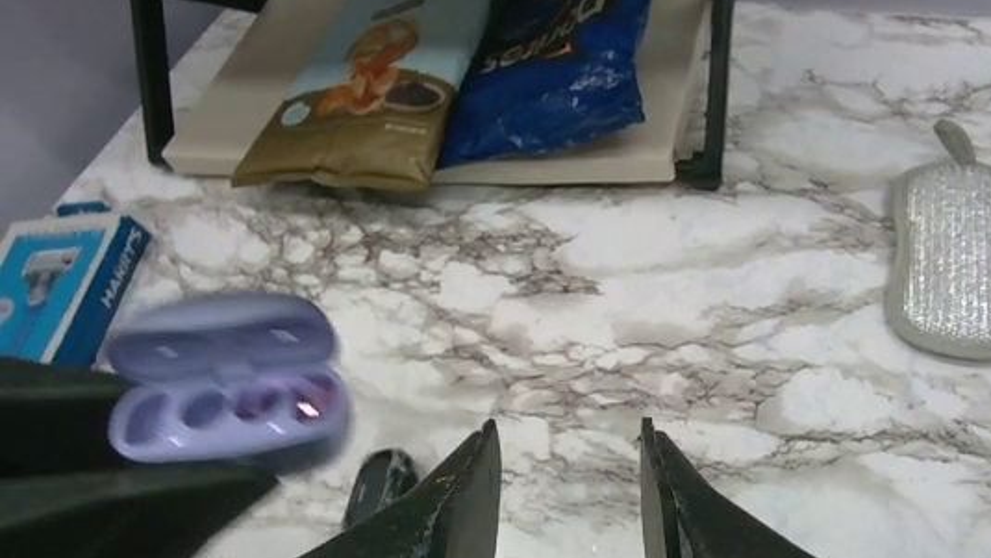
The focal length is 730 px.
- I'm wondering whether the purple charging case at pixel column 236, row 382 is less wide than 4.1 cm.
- Nope.
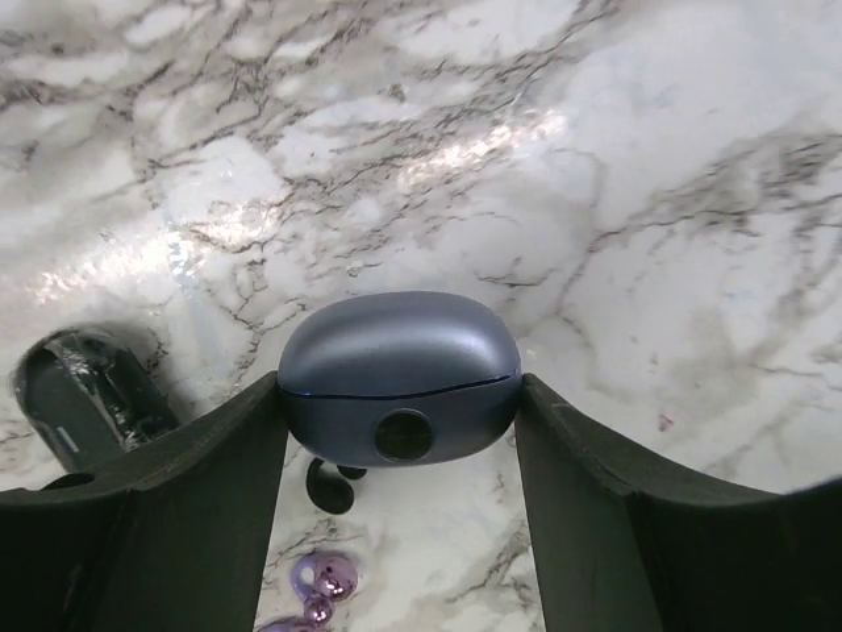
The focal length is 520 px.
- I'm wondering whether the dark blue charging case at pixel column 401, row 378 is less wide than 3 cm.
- Nope.
